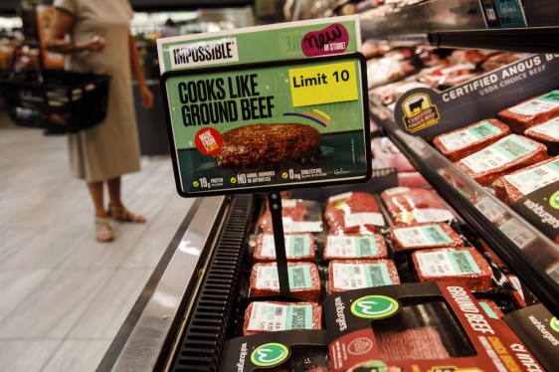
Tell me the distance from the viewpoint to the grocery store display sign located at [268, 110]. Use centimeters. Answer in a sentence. In camera coordinates, the grocery store display sign located at [268, 110] has a depth of 98.3 cm.
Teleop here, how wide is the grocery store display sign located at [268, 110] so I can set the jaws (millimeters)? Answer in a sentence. Measured across, the grocery store display sign located at [268, 110] comes to 289 mm.
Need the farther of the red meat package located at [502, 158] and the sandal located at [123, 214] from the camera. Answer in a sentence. Of the red meat package located at [502, 158] and the sandal located at [123, 214], the one with the larger depth is the sandal.
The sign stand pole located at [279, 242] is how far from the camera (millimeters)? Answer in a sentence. From where the picture was taken, the sign stand pole located at [279, 242] is about 1066 mm away.
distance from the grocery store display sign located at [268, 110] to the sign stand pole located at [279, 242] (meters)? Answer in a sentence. The distance separating the grocery store display sign located at [268, 110] and the sign stand pole located at [279, 242] is roughly 0.216 m.
